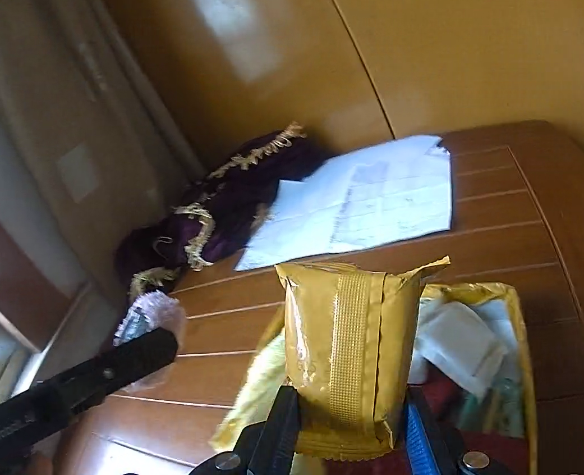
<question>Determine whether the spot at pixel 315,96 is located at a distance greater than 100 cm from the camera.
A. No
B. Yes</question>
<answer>A</answer>
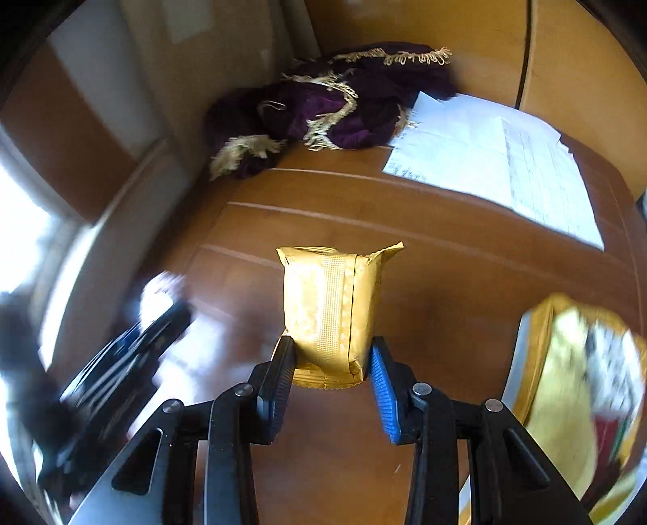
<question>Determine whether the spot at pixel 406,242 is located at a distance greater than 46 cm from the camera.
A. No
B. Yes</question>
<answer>A</answer>
